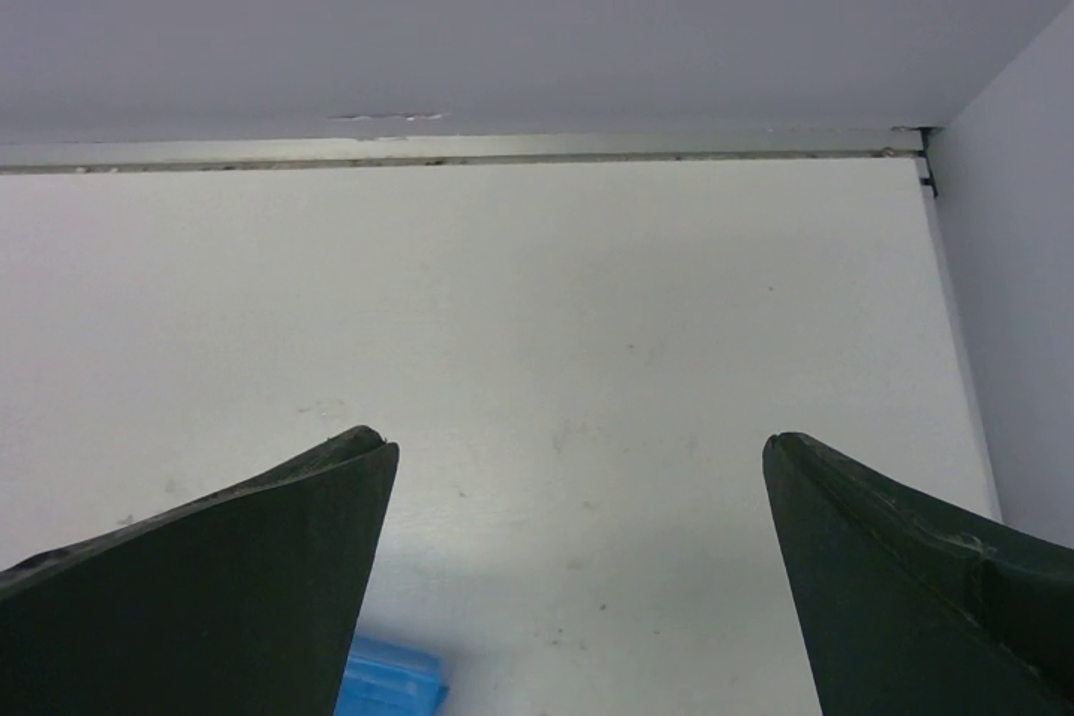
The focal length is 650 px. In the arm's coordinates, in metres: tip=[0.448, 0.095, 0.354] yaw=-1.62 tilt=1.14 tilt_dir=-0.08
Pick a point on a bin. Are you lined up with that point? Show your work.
Bin: at (396, 680)
Going straight down, the gripper lands at: (551, 504)
Error right in the picture ~ -0.084 m
Error up in the picture ~ -0.098 m
Picture right, in the arm's axes = (cos(yaw), sin(yaw)) = (cos(-1.62), sin(-1.62)) = (-0.049, -0.999)
Picture up, in the arm's axes = (-sin(yaw), cos(yaw)) = (0.999, -0.049)
Move = error right * picture right + error up * picture up = -0.084 * (-0.049, -0.999) + (-0.098) * (0.999, -0.049) = (-0.094, 0.089) m
Target = tip + move = (0.448, 0.095) + (-0.094, 0.089) = (0.354, 0.184) m
Length of the move = sqrt((-0.094)**2 + 0.089**2) = 0.129 m
Lined up (within 0.02 m)? 0.129 >= 0.02, so no
